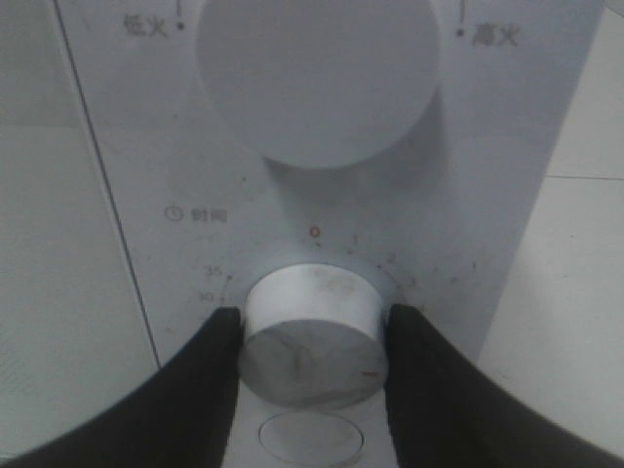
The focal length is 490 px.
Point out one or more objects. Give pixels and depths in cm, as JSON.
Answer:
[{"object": "power knob", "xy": [318, 77], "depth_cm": 7.3}, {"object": "timer knob", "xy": [309, 341], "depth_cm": 11.0}, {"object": "round button", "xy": [309, 436], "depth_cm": 16.5}]

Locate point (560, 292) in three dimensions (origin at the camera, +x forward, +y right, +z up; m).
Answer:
(0.291, 0.147, -0.046)

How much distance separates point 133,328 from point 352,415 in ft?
0.242

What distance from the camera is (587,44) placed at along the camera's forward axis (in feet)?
0.278

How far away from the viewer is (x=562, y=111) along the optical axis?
0.302 ft

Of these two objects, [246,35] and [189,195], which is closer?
[246,35]

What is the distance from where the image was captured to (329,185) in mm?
104

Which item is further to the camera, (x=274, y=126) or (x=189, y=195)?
(x=189, y=195)

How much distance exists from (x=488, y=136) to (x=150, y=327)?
0.331 ft

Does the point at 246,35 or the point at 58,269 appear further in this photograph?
the point at 58,269

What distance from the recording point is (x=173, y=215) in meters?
0.112

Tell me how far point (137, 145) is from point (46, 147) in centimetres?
2.0

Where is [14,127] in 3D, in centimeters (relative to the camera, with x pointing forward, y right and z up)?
(10.1, -6.1, 1.8)

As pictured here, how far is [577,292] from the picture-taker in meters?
0.291

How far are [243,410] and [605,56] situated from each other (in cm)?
66.2

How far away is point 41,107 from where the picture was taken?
0.322 ft

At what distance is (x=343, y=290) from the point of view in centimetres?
11.4

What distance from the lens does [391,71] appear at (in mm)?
72
